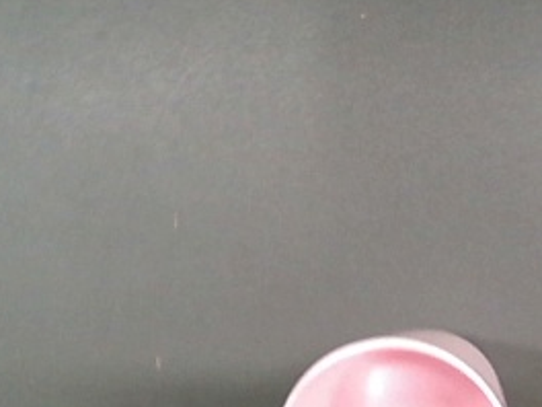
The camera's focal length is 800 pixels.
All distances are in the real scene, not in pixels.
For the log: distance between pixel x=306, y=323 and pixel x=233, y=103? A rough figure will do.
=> 98 millimeters
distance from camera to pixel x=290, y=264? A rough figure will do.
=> 336 millimeters
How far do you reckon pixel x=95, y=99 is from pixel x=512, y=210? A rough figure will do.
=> 187 millimeters
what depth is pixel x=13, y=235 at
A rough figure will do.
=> 379 millimeters
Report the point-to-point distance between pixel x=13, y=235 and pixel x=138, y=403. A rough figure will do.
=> 95 millimeters
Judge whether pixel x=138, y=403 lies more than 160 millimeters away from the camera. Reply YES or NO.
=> YES
